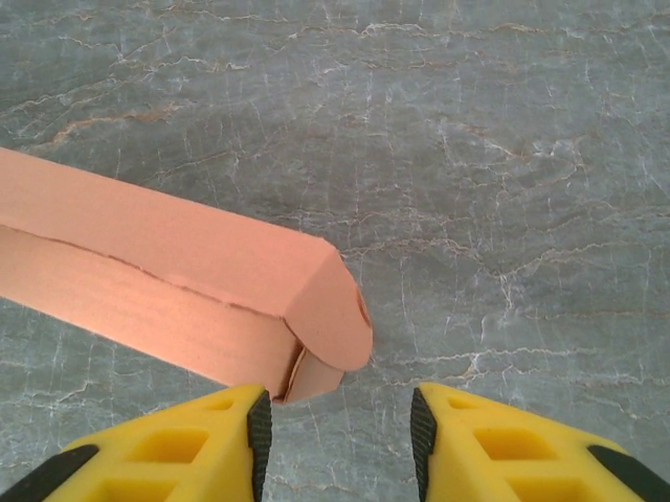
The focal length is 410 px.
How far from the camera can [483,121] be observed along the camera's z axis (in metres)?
0.242

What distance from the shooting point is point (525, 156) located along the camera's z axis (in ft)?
0.765

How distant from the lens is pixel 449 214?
22.9 centimetres

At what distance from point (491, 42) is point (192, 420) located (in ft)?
0.894

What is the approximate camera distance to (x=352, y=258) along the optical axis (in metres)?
0.228

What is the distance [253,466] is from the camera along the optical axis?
81mm

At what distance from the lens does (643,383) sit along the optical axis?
0.196 m

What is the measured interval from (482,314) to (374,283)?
0.191 ft

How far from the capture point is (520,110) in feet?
0.791

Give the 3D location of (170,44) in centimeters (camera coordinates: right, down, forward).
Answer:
(-11.9, -14.3, 28.4)

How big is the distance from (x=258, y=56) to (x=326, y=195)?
113 millimetres

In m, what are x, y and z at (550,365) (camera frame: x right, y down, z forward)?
(0.105, 0.059, 0.203)

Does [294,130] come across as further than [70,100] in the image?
No

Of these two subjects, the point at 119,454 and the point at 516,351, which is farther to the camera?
the point at 516,351

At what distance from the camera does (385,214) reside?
0.765ft

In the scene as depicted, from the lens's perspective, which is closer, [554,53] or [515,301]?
[515,301]

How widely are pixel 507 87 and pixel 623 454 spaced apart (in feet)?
0.763
